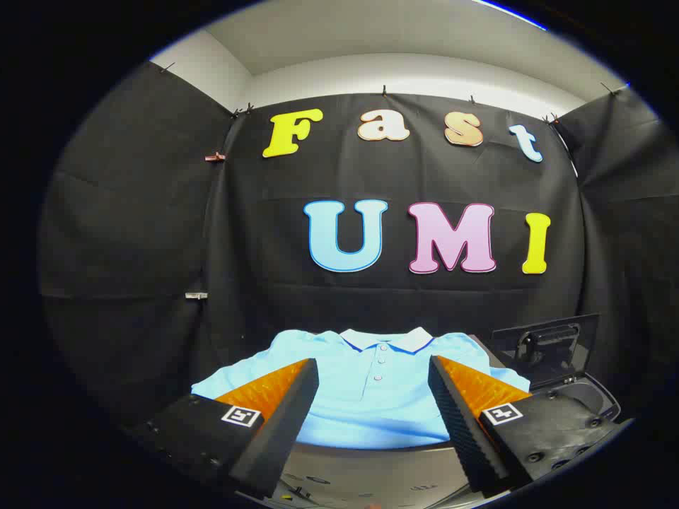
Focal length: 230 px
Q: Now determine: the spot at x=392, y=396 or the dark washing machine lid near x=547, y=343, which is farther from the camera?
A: dark washing machine lid near x=547, y=343
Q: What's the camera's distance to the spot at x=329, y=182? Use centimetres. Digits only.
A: 88.3
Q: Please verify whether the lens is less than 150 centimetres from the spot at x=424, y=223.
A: yes
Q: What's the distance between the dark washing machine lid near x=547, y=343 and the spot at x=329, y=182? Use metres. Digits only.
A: 0.935
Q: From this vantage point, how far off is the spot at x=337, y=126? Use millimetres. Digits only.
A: 898
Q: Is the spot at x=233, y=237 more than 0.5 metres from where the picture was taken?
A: yes
